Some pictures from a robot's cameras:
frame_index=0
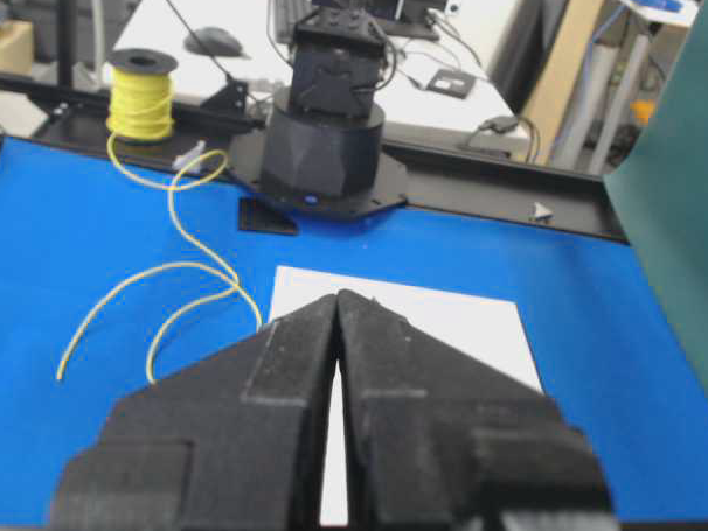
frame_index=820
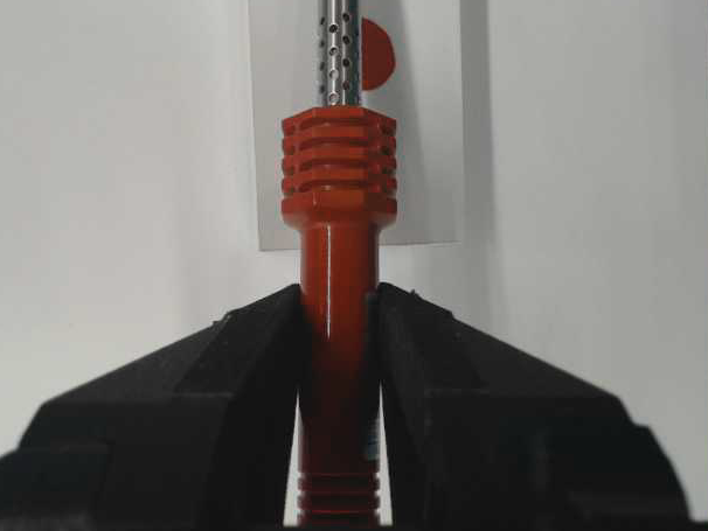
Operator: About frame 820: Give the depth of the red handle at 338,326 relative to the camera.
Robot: approximately 14.8 cm
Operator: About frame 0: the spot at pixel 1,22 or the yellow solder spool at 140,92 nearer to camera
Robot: the yellow solder spool at 140,92
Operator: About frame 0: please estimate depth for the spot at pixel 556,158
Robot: approximately 263.5 cm
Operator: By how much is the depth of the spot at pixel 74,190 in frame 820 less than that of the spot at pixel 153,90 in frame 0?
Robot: 63.0 cm
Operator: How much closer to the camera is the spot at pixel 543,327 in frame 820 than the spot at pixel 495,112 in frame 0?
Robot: 97.9 cm
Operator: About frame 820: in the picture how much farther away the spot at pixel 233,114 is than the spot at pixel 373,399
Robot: approximately 6.5 cm
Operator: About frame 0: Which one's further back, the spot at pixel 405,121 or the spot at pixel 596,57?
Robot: the spot at pixel 596,57
